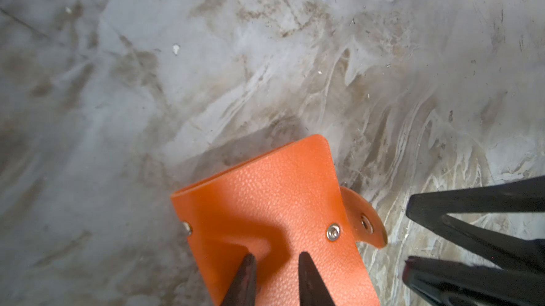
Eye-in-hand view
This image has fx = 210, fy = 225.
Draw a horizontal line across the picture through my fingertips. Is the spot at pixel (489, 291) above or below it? Below.
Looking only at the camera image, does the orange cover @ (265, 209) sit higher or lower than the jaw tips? Higher.
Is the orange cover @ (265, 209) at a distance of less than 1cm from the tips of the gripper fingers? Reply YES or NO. NO.
